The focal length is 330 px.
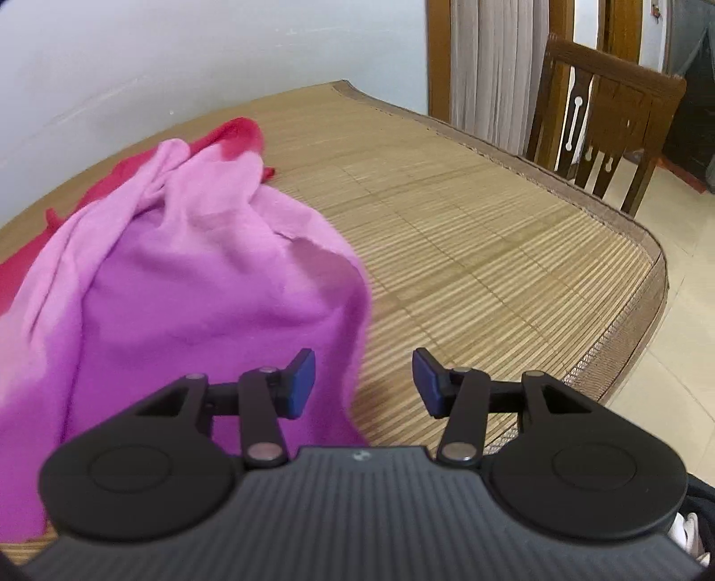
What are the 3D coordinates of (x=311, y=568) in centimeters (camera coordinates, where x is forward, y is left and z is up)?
(3.5, 0.7, -3.6)

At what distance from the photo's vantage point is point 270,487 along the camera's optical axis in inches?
1.98

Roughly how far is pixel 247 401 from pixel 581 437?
8.1 centimetres

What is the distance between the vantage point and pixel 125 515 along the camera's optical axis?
1.47 inches

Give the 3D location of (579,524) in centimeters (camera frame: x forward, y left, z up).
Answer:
(3.7, -3.5, -3.5)

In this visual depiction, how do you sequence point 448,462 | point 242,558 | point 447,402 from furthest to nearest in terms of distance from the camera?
point 447,402
point 448,462
point 242,558

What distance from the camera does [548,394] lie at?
8.6 cm

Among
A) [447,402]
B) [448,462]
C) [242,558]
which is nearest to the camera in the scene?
[242,558]

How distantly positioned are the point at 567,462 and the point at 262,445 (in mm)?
62

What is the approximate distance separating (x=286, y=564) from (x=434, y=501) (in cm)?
2.6

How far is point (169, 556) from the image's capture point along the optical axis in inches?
1.27

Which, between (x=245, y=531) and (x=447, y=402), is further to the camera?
(x=447, y=402)

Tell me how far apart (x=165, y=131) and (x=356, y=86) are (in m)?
0.503

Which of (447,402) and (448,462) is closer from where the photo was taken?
(448,462)

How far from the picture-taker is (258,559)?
3.5cm

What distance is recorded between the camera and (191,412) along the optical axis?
0.072m

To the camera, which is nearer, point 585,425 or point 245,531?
point 245,531

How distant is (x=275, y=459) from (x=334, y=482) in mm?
14

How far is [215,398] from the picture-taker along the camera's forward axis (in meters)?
0.088

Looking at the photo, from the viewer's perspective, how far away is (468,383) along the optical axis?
3.65 inches

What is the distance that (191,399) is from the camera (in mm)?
78

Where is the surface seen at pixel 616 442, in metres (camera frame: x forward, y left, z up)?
(0.053, -0.055, -0.030)
